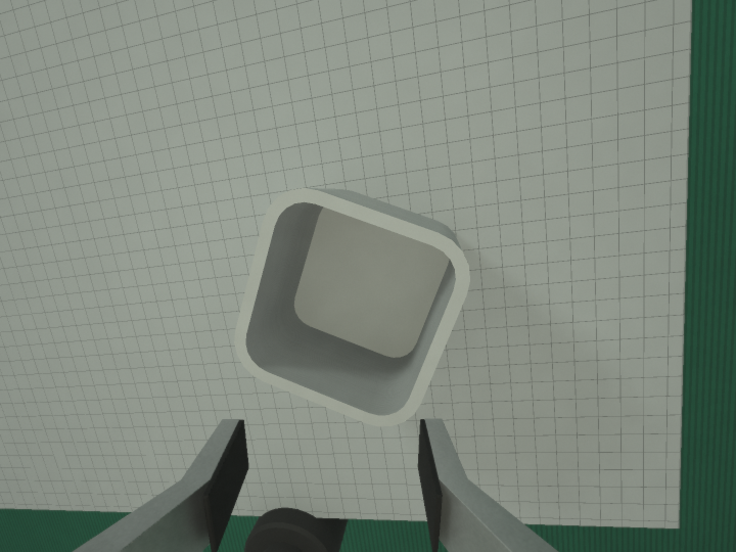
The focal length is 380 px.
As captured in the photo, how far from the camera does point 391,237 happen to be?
0.29m

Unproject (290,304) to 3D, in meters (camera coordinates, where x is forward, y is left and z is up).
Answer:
(0.309, 0.063, -0.023)

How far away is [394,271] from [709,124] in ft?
3.28

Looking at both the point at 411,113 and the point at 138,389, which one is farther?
the point at 138,389

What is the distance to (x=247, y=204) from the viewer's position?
0.31 m

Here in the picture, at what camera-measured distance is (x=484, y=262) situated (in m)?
0.29

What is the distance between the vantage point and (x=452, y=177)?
0.908 ft

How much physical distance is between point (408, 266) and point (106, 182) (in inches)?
10.65

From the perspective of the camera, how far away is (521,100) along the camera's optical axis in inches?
10.17

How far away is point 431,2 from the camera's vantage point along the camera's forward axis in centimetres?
25.5

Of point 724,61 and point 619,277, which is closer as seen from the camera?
point 619,277

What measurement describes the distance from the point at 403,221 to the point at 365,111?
4.70 inches

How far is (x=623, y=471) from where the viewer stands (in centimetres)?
30.2

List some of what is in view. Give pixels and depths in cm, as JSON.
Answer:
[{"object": "bin", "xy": [351, 303], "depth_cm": 30.8}]

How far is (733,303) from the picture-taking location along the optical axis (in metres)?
0.93

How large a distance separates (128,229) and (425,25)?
0.29m

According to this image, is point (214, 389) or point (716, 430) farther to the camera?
point (716, 430)

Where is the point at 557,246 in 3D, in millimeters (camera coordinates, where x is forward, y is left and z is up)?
(274, -138, 21)
